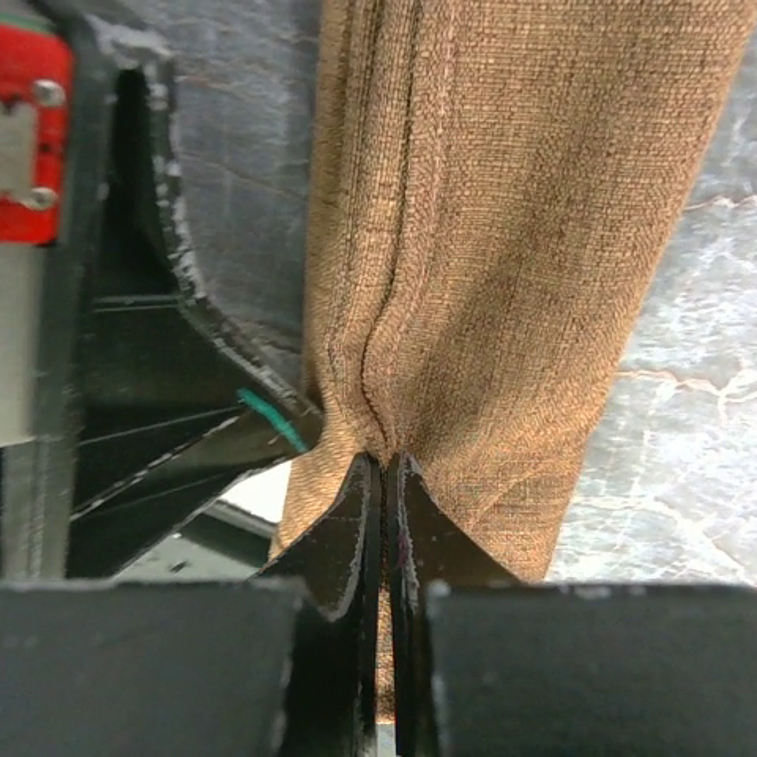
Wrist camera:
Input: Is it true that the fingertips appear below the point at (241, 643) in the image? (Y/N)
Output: N
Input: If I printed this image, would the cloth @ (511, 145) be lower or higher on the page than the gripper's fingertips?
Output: higher
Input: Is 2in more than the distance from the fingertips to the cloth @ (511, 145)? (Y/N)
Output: N
